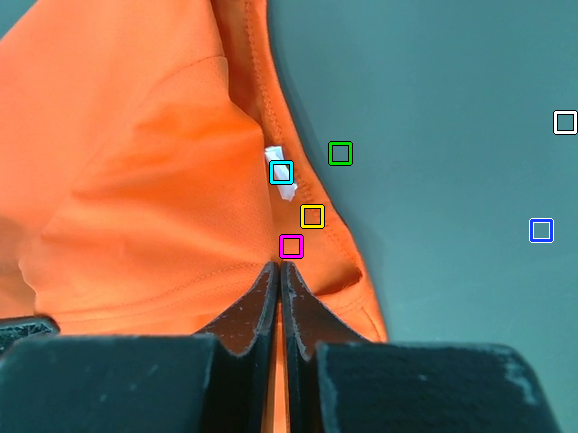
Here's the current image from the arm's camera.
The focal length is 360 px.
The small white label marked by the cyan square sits 6.8 inches from the camera.
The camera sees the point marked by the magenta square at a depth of 7.6 inches.
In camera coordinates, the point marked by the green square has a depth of 6.9 inches.
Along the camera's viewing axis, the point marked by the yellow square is 7.3 inches out.
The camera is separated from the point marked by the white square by 5.9 inches.
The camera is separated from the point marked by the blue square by 6.5 inches.
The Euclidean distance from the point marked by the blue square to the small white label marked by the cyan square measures 5.0 inches.
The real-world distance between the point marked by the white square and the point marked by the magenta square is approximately 5.4 inches.
